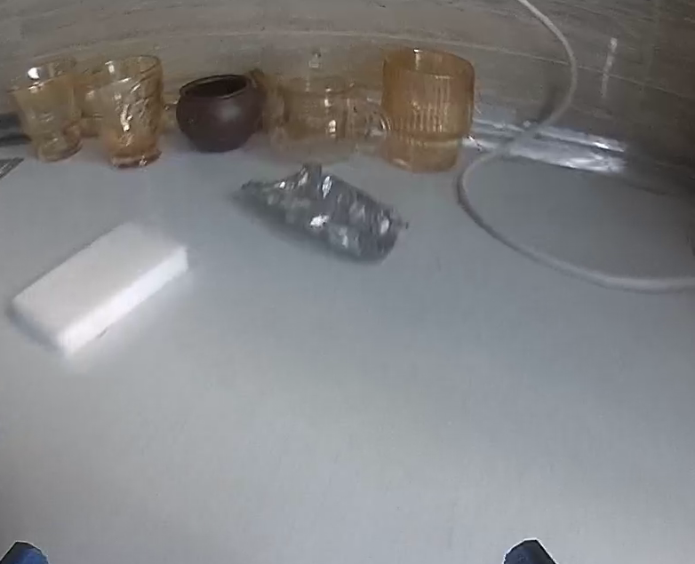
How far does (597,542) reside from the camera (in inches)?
8.26

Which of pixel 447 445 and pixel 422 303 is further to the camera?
pixel 422 303

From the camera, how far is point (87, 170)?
1.511 ft

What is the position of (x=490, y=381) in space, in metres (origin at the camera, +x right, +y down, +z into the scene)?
(0.076, 0.050, 0.279)

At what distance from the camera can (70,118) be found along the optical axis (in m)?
0.470

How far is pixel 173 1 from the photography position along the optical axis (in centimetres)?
43.7

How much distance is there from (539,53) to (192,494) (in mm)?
429

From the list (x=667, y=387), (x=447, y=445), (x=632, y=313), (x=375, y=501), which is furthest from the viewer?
(x=632, y=313)

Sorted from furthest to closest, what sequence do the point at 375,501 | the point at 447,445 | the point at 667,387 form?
1. the point at 667,387
2. the point at 447,445
3. the point at 375,501

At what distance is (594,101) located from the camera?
1.449ft

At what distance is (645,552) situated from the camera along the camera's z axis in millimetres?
205

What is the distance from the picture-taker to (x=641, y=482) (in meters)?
0.233

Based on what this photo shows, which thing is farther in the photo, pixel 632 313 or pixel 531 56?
pixel 531 56

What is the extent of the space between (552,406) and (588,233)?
17.9 centimetres

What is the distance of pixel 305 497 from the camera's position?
0.224 meters

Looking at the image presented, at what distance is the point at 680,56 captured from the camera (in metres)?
0.392

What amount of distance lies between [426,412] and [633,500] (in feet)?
0.377

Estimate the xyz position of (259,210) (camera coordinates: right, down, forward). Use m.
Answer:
(-0.063, -0.053, 0.396)

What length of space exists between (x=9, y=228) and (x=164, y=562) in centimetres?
32.8

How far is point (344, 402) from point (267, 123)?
0.285 metres

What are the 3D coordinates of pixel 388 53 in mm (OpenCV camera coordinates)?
(37, -186, 417)

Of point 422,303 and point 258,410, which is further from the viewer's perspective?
point 422,303

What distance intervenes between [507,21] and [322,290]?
289mm
